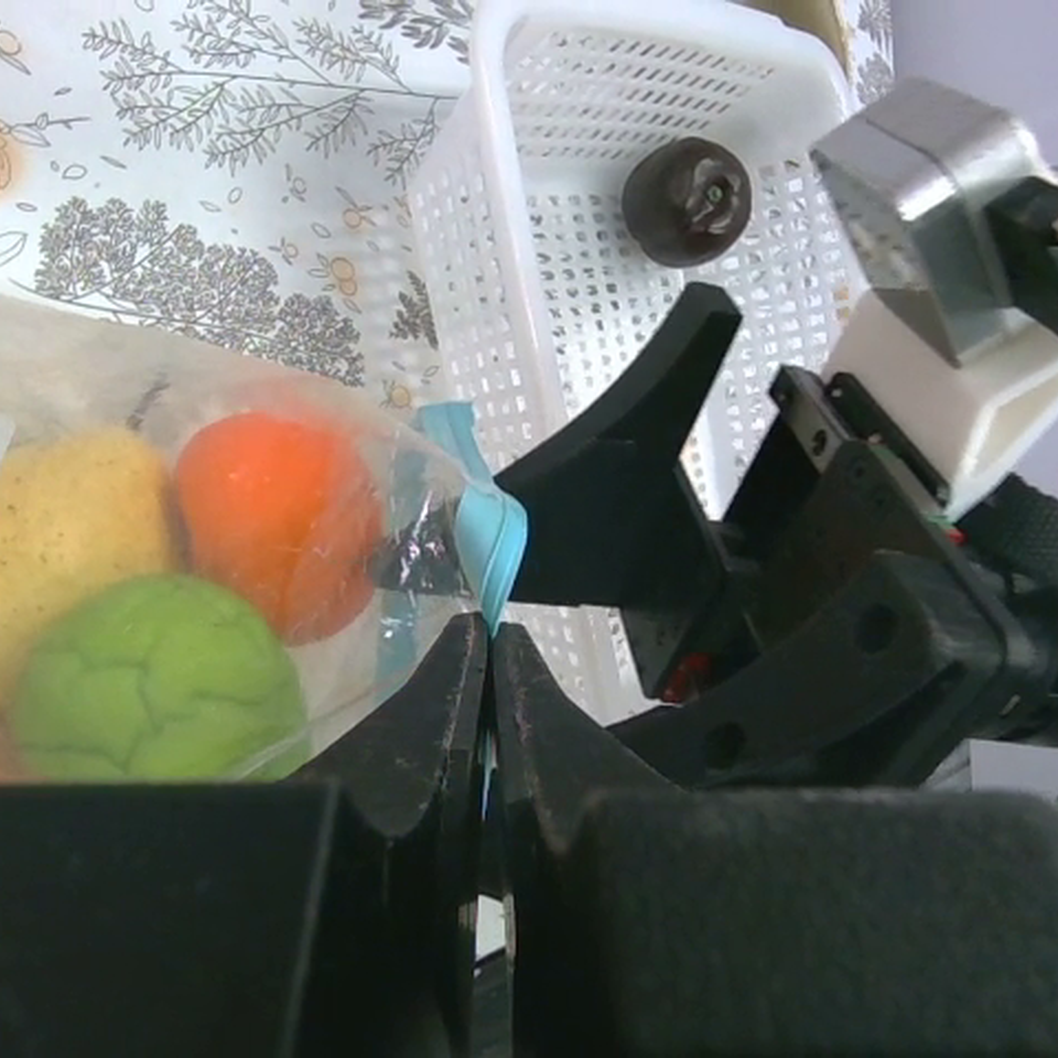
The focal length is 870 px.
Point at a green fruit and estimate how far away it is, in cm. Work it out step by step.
Position in the image: (164, 682)
Endpoints: (23, 677), (296, 677)
Size in the image = 296 - 23 = 273 px
Physical size: about 6.8 cm
Depth = focal length * physical size / size in the image = 870 * 6.8 / 273 = 21.7 cm
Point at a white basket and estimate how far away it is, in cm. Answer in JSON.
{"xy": [609, 93], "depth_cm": 38.7}
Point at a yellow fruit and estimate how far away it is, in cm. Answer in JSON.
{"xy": [80, 505], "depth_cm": 23.6}
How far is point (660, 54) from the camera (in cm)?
36.9
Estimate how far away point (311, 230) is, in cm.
36.2
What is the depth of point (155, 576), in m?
0.233
